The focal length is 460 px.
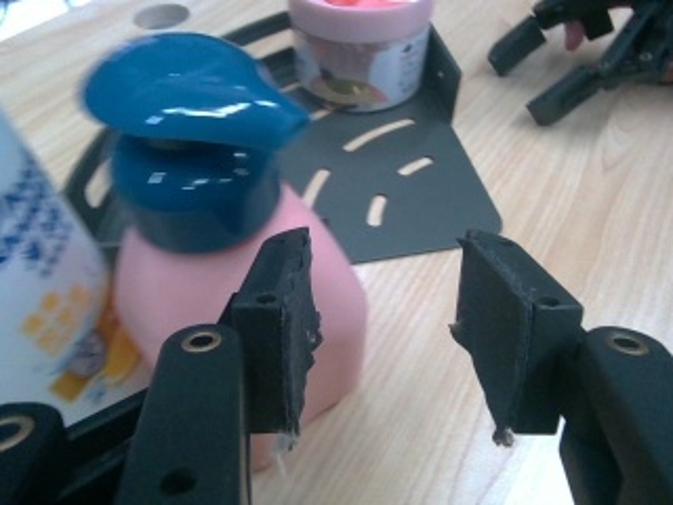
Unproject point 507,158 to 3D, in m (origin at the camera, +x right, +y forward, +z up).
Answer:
(0.109, 0.288, 0.059)

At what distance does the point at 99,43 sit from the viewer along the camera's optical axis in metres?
0.389

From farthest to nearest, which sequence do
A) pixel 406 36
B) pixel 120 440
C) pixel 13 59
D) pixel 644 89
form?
pixel 13 59, pixel 644 89, pixel 406 36, pixel 120 440

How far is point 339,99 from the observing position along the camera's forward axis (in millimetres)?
309

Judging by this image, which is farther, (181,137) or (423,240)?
(423,240)

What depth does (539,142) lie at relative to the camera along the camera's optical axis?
0.977 ft

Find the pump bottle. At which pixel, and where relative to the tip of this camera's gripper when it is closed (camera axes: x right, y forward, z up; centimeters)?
[217, 221], offset (-3.7, -1.6, 1.4)

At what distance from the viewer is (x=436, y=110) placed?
0.318m

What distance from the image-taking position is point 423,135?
30.1cm

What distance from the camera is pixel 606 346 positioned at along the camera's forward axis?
68 mm

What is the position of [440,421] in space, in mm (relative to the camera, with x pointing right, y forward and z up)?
(43, 189, -71)

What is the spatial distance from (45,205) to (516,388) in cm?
12.1

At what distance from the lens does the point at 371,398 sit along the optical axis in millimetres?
196

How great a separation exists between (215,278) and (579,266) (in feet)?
0.672

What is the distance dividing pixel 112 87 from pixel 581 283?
226 millimetres

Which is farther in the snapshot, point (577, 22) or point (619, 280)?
point (577, 22)

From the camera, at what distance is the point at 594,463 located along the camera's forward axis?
0.216 feet

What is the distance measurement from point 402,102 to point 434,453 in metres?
0.231

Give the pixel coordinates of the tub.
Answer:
(362, 47)
